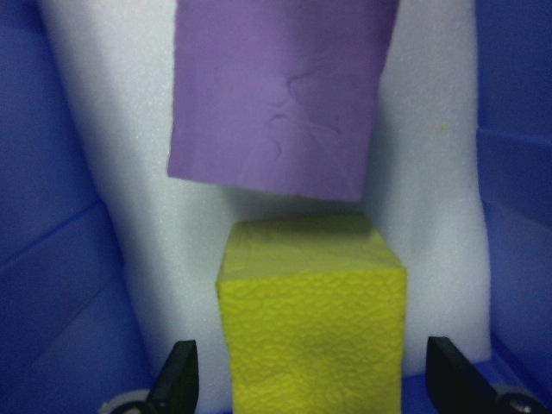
### The purple foam block at pixel (280, 96) or the yellow foam block at pixel (312, 328), which one's closer?
purple foam block

### Which of pixel (393, 131) and pixel (24, 217) is at the front, depth-wise?
pixel (24, 217)

### 0.08 meters — is pixel (33, 254) closer than that to the camera? (yes/no)
no

### how much deeper in the frame is pixel (123, 379) than pixel (233, 258)
Measure in metres. A rough figure will do. Digits only.
0.03

### I need to know: is pixel (499, 376) over 0.098 meters from the camera? (yes/no)
yes

